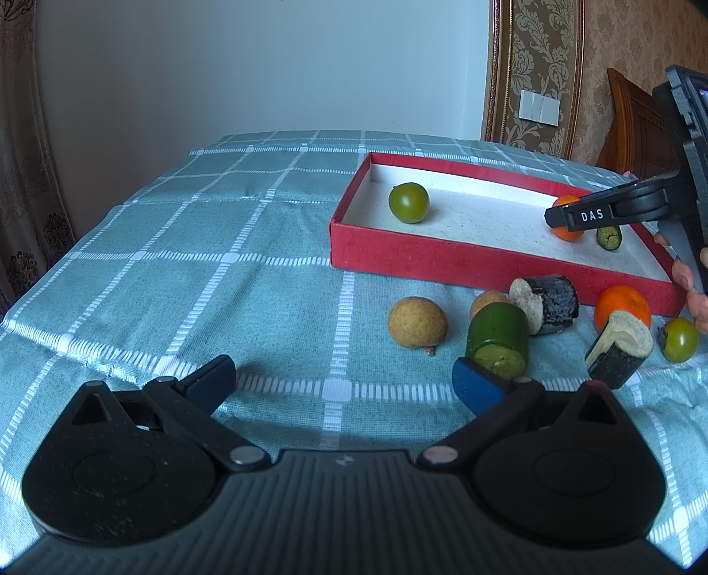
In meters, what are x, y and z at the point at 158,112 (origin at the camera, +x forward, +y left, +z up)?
(0.670, 0.478, 0.432)

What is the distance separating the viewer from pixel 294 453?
0.061m

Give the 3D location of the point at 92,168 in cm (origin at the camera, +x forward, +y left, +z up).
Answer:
(68.9, 71.1, 31.5)

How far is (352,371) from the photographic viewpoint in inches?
6.21

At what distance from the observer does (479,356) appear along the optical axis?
13.9 cm

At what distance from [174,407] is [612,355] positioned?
195 mm

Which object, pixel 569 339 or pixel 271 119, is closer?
pixel 569 339

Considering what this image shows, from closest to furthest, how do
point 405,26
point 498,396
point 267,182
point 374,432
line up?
point 498,396, point 374,432, point 267,182, point 405,26

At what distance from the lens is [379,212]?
11.59 inches

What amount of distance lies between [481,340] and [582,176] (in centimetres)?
58.3

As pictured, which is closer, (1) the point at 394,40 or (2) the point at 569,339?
(2) the point at 569,339

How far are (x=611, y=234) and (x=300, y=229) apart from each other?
0.310 meters

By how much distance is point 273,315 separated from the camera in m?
0.189

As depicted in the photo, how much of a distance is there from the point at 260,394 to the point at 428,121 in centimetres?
88.9

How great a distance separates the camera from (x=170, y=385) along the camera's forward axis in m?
0.090

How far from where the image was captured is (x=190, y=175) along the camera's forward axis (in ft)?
1.345

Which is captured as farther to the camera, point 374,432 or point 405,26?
point 405,26

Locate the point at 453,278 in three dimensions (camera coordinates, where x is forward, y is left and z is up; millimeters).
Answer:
(207, -71, 1)

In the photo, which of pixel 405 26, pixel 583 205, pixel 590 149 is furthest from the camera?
pixel 590 149

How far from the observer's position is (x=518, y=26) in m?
0.613

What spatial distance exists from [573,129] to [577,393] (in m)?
1.162

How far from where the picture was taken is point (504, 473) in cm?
5.0

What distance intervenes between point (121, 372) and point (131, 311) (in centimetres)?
5.3
